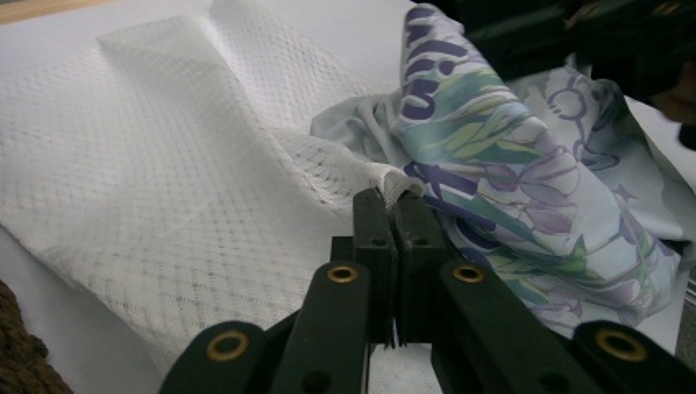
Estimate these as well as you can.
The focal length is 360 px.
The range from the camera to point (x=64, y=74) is 25.5 cm.
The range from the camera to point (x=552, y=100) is 14.8 cm.
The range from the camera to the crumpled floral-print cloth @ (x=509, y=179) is 11.7 cm.
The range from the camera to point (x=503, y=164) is 11.8 cm.
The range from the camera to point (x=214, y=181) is 20.9 cm.
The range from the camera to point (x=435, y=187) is 12.3 cm.
